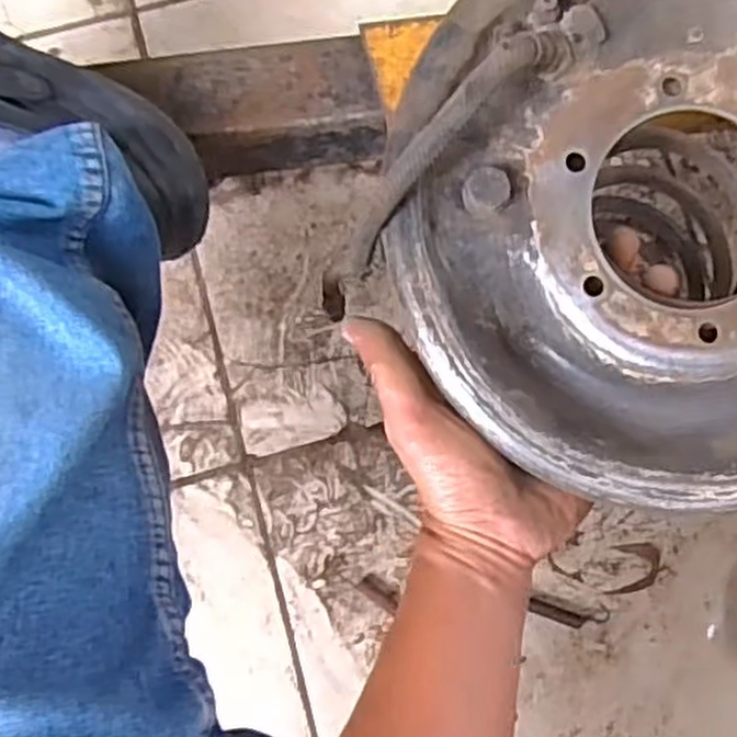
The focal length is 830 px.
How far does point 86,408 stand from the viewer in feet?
1.291

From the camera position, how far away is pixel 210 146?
56.7cm

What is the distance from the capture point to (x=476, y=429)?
367 mm

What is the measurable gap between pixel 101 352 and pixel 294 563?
0.992 ft

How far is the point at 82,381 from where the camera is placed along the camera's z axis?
0.409m

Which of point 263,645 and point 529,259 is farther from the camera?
point 263,645

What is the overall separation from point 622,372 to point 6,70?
0.370 m

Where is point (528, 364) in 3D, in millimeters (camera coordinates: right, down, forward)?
(78, -1, 389)

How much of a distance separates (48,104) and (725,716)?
61.8 cm

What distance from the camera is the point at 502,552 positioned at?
0.360 m

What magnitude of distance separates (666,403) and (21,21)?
25.93 inches

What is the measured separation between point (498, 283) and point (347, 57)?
0.246 m

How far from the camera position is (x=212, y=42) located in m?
0.743

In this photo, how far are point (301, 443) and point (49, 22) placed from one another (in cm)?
42.4

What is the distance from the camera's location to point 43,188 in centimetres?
45.7

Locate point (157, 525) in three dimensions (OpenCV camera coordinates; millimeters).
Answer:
(-95, 75, 404)

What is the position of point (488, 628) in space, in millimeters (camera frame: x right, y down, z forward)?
(52, 111, 342)

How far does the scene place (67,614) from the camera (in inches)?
13.86

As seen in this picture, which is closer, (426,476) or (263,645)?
(426,476)

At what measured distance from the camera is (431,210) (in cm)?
37.5
